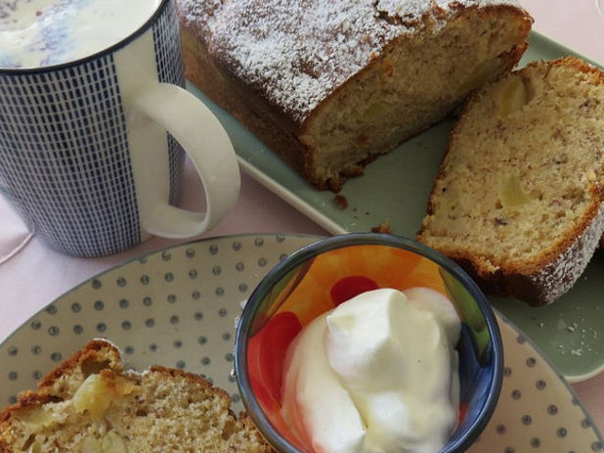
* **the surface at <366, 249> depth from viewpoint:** 434mm
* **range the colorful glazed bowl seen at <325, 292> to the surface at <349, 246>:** 19mm
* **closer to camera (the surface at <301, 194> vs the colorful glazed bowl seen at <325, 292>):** the colorful glazed bowl seen at <325, 292>
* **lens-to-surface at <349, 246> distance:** 432mm
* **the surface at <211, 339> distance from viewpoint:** 456mm
